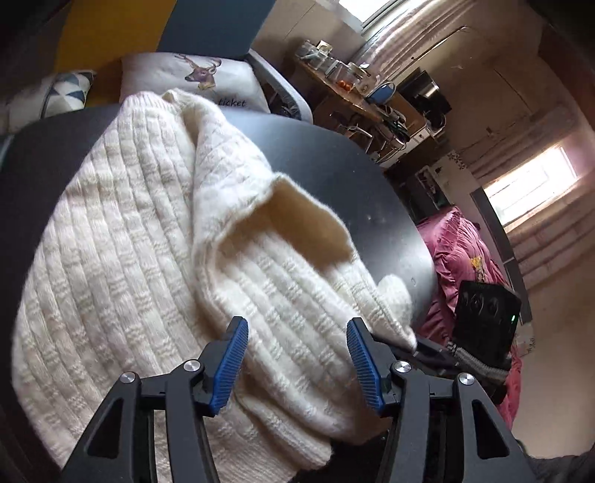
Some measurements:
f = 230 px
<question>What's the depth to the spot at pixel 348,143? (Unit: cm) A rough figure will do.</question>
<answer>Approx. 63 cm</answer>
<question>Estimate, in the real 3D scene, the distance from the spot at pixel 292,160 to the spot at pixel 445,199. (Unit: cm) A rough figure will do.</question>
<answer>Approx. 264 cm</answer>
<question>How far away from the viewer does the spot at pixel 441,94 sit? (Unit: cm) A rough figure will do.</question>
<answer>Approx. 159 cm</answer>
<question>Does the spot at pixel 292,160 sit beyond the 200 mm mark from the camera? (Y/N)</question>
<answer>Y</answer>
